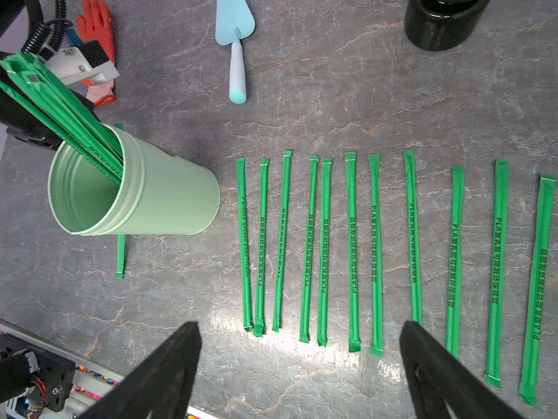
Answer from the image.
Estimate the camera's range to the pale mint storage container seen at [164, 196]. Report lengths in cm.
28.8
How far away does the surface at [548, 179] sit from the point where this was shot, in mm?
238
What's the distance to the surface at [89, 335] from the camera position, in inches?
17.0
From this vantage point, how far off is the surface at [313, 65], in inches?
13.8
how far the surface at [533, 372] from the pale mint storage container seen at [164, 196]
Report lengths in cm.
44.1
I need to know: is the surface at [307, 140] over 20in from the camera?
No.
